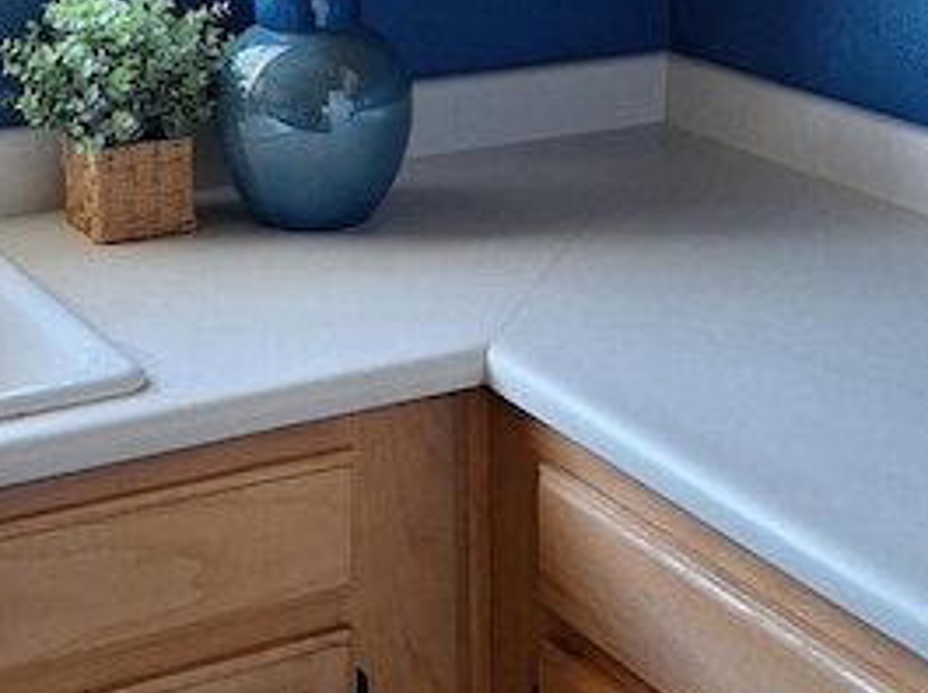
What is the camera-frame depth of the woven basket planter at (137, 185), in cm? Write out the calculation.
Opposite edges: (63, 192), (196, 192)
Actual size across the view: about 13.4 cm
Apparent size = 196 - 63 = 133 px
Focal length: about 2010 px
Depth = focal length * actual size / apparent size = 2010 * 13.4 / 133 = 202.5 cm
